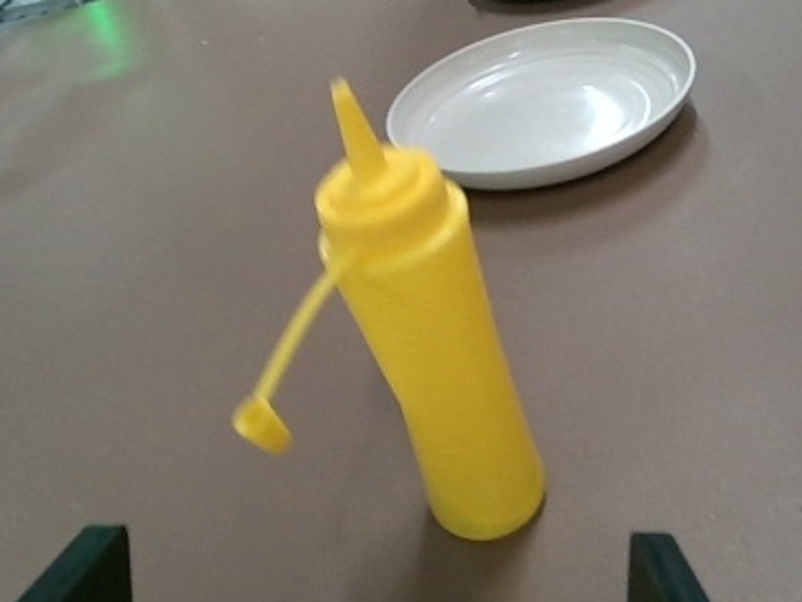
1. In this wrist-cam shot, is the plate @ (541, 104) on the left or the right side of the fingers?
right
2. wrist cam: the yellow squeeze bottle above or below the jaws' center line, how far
5.4 centimeters up
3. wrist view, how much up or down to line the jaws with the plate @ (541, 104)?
10.2 centimeters up
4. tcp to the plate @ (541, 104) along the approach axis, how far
41.6 centimeters
